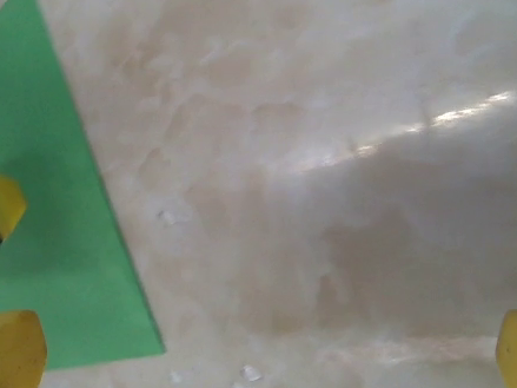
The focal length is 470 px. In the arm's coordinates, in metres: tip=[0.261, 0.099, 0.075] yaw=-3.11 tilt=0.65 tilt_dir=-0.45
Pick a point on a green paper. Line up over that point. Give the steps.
Green paper: at (0, 114)
Going straight down, the gripper lands at: (387, 239)
Gap right in the picture ≈ -0.226 m
Gap up in the picture ≈ 0.032 m
Picture right, in the arm's axes = (cos(yaw), sin(yaw)) = (cos(-3.11), sin(-3.11)) = (-1.000, -0.032)
Picture up, in the arm's axes = (-sin(yaw), cos(yaw)) = (0.032, -1.000)
Move = gap right · picture right + gap up · picture up = -0.226 · (-1.000, -0.032) + 0.032 · (0.032, -1.000) = (0.227, -0.025) m
Goal = tip + move = (0.261, 0.099) + (0.227, -0.025) = (0.488, 0.074) m
Length of the move = √(0.227² + (-0.025)²) = 0.228 m
Lined up before the move (within 0.02 m)? 0.228 ≥ 0.02, so no
